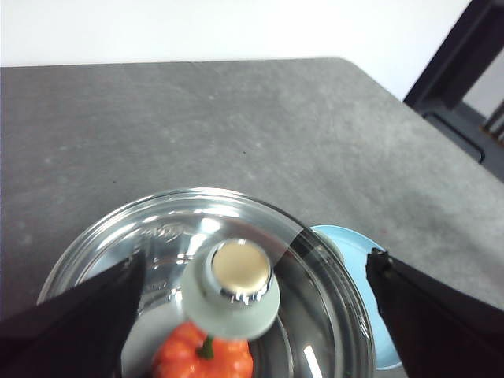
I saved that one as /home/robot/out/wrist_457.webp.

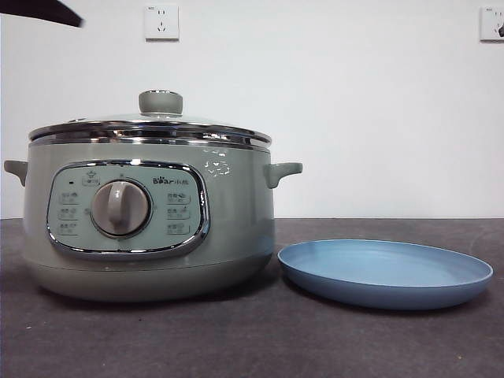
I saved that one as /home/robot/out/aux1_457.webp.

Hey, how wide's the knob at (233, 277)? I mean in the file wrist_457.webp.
about 0.065 m
